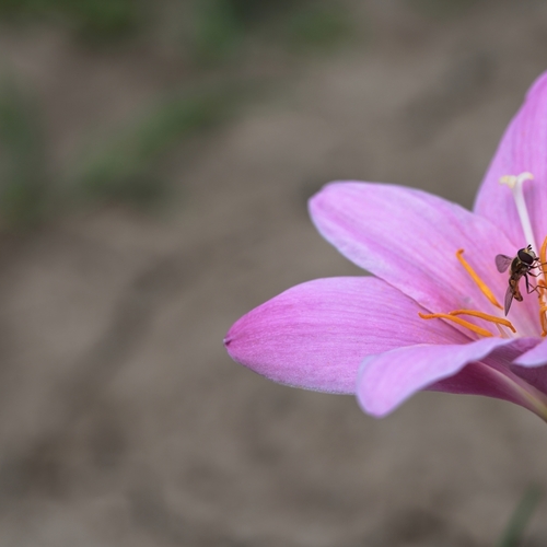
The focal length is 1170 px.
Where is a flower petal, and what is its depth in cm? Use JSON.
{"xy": [329, 332], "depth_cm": 13.3}
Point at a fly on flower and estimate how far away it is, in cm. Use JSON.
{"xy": [518, 274], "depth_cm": 13.8}
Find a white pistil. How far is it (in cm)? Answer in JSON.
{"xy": [526, 224], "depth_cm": 14.5}
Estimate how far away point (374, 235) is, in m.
0.146
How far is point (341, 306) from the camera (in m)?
0.136
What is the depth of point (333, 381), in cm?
12.9
